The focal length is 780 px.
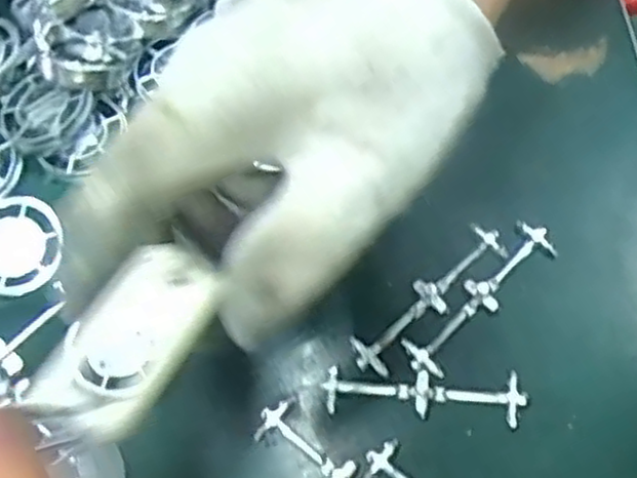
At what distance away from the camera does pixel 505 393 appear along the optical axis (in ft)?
0.884

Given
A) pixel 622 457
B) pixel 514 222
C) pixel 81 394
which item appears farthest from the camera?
pixel 514 222

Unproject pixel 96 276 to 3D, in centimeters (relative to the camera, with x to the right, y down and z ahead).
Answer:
(-6.0, 1.0, 21.3)

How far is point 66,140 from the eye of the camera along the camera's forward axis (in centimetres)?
31.6

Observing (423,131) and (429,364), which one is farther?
(429,364)

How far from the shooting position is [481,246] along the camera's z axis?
292 mm

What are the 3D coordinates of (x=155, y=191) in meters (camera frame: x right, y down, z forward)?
(-0.043, -0.012, 0.206)

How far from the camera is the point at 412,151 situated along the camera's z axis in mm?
209

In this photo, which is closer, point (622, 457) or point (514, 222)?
point (622, 457)

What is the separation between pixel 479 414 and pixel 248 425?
0.082m

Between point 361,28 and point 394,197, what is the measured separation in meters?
0.046

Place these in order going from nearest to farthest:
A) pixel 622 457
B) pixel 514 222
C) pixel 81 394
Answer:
1. pixel 81 394
2. pixel 622 457
3. pixel 514 222

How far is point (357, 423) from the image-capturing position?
0.895 ft

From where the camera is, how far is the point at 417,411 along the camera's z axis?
27.0cm

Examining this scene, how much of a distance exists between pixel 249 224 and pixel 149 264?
0.108 ft

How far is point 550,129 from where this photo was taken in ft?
1.031

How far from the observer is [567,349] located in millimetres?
279

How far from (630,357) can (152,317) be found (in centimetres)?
17.3

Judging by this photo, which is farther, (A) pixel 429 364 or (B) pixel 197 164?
(A) pixel 429 364

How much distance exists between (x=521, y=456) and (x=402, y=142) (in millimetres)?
125

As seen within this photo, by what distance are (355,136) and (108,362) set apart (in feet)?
0.284

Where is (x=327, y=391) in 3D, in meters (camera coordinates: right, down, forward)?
(0.003, 0.055, 0.278)

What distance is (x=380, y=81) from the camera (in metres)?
0.205
